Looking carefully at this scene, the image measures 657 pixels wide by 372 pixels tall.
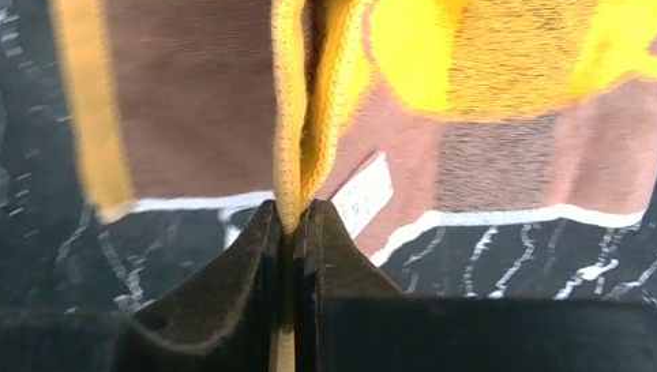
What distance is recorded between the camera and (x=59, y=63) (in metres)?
0.217

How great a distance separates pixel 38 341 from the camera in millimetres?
33

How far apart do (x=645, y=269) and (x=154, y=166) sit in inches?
10.75

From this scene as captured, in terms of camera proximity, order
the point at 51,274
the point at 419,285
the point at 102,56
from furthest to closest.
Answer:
the point at 419,285, the point at 51,274, the point at 102,56

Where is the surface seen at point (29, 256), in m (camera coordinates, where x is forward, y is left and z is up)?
(0.252, 0.127, -0.030)

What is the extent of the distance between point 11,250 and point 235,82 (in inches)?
4.76

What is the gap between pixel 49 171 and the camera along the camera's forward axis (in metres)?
0.236

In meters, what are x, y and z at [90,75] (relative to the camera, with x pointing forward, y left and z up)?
(0.215, 0.088, 0.041)

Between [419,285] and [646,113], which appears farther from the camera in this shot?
[419,285]

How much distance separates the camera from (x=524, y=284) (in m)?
0.321

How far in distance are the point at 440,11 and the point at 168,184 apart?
127 millimetres

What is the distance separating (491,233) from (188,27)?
0.589 feet

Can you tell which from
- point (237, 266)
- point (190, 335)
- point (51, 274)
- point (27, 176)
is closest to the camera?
point (190, 335)

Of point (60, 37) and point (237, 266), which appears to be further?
point (60, 37)

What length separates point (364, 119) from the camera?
19.4 centimetres

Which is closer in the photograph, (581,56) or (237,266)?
(237,266)

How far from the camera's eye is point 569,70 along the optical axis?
0.733ft

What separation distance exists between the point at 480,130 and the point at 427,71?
3.7 cm

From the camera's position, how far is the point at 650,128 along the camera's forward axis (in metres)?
0.242

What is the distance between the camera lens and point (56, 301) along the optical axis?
10.45 inches

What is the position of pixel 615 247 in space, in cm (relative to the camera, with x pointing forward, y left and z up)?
(32.3, -15.6, -3.3)

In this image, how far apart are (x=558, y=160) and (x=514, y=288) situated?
10.3 cm

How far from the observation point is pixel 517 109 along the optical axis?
225 millimetres
